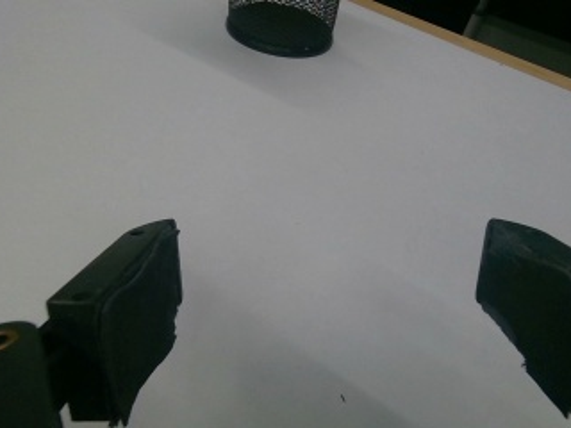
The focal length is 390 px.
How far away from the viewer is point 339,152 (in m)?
0.210

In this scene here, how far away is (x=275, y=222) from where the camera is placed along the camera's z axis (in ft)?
0.552

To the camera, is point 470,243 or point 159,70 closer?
point 470,243

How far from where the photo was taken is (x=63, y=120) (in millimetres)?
193

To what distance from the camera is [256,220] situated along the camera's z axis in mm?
168

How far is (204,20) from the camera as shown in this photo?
0.300m

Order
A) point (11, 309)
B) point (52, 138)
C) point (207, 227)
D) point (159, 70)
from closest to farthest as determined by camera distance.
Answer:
point (11, 309) → point (207, 227) → point (52, 138) → point (159, 70)

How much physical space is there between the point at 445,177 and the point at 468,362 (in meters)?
0.105

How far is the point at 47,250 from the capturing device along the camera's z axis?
5.60 inches

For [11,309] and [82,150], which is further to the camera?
[82,150]

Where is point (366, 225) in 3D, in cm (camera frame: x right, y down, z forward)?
(3.7, 0.5, 17.6)

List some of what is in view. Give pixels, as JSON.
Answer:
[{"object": "black mesh cup", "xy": [282, 25]}]

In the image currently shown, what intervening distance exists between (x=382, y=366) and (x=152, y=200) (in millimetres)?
112

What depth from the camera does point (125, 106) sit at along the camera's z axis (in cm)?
20.9

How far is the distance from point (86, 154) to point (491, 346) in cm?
18.9

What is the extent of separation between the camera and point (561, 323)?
7.0 cm

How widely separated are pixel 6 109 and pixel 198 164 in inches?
3.91

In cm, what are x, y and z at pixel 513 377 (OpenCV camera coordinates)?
(8.2, 5.9, 13.6)
